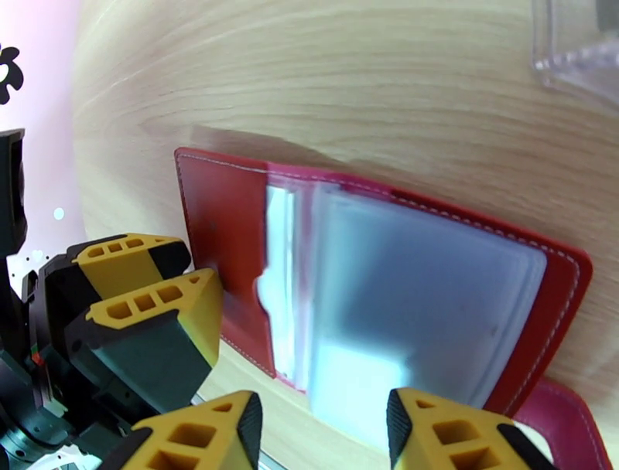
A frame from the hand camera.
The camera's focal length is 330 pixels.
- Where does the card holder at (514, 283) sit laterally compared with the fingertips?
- 44 mm right, more or less.
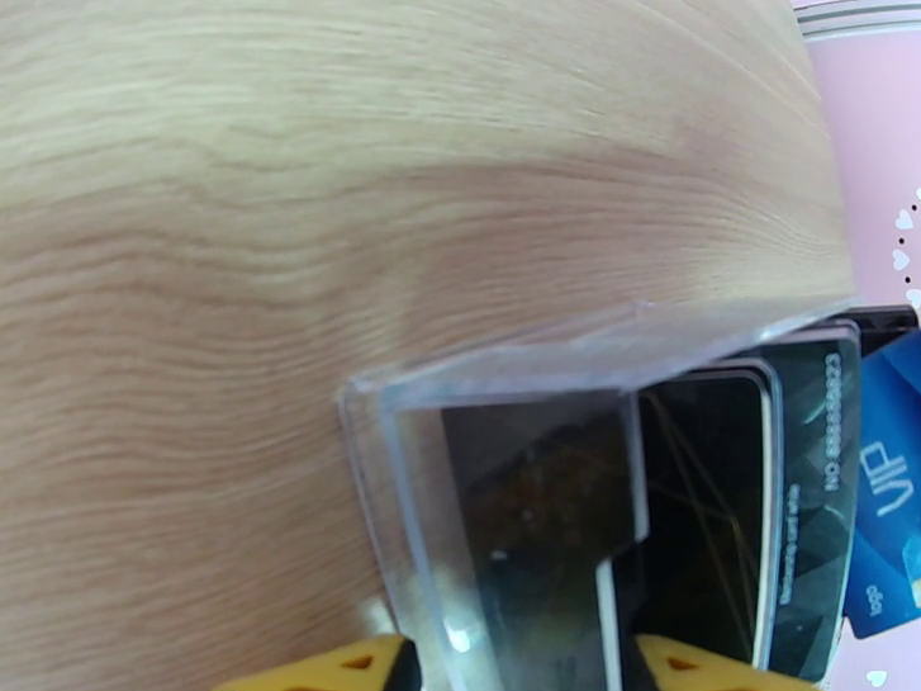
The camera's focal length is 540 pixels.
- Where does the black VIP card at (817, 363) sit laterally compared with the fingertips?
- 55 mm right, more or less.
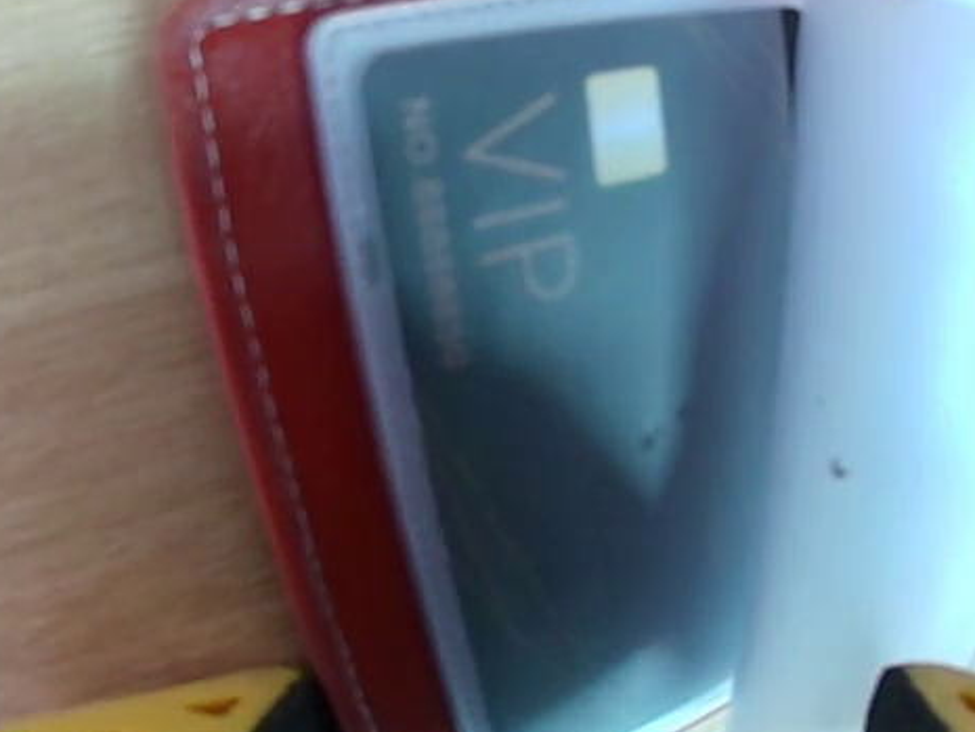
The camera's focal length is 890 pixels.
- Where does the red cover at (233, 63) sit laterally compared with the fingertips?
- 31 mm left, more or less.
